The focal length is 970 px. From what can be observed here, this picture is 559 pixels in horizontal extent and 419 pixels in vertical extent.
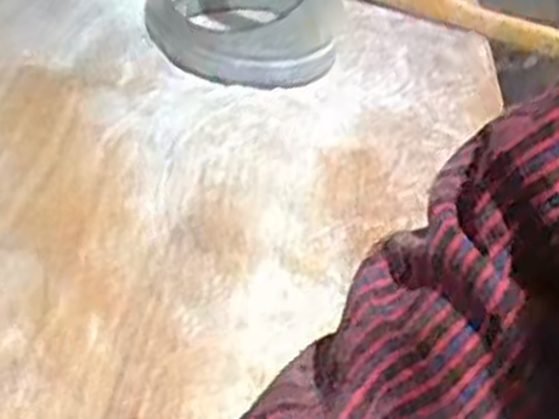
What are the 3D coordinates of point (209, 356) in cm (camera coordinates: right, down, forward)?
(-4.4, 9.2, 61.1)

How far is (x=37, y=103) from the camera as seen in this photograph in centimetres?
84.2

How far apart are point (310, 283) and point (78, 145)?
0.809 feet

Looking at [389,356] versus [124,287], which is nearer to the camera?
[389,356]

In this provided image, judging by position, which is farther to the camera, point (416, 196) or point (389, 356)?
point (416, 196)

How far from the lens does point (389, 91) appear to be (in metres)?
0.91

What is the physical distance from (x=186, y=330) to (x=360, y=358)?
28.4 cm

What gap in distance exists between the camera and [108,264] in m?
0.69

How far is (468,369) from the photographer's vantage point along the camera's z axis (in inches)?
14.69

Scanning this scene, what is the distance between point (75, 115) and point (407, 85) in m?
0.31

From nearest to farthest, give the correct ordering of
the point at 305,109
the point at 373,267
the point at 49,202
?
the point at 373,267, the point at 49,202, the point at 305,109

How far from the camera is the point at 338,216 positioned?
2.442 feet

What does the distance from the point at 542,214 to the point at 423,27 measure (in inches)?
26.89

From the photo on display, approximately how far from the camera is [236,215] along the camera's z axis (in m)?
0.73

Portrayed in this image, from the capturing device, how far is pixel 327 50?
0.92 meters

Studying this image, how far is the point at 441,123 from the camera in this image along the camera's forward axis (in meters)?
0.89

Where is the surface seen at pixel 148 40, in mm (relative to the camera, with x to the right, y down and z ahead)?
(-128, -166, 946)

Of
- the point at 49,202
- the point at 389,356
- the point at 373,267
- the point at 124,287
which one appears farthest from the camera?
the point at 49,202

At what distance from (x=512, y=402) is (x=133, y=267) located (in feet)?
1.20

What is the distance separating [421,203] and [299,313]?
0.17 meters

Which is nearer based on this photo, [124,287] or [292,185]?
[124,287]

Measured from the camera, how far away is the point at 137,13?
3.161 feet

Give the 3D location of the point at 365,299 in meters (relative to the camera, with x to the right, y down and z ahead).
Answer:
(0.034, 0.036, 0.389)
